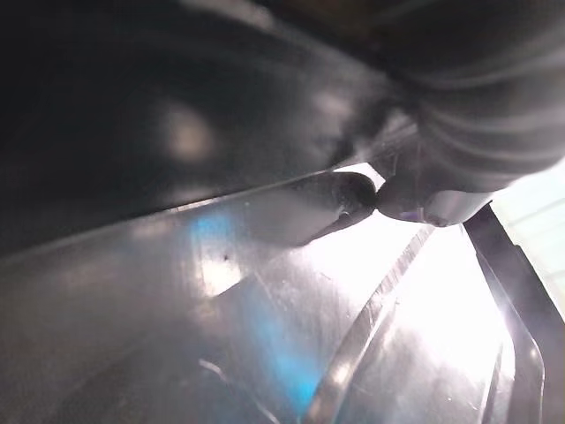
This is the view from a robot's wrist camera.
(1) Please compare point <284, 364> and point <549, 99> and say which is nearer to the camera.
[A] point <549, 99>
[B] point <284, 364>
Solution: A
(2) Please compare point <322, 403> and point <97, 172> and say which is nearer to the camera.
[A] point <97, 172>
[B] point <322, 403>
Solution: A
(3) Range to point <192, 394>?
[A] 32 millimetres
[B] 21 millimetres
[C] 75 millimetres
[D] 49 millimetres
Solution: D
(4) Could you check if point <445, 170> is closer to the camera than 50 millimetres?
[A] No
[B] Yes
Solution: A
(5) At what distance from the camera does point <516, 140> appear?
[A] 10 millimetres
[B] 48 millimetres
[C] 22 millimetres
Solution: B
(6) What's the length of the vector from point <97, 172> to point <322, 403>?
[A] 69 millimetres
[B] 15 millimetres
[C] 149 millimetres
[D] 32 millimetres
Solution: A
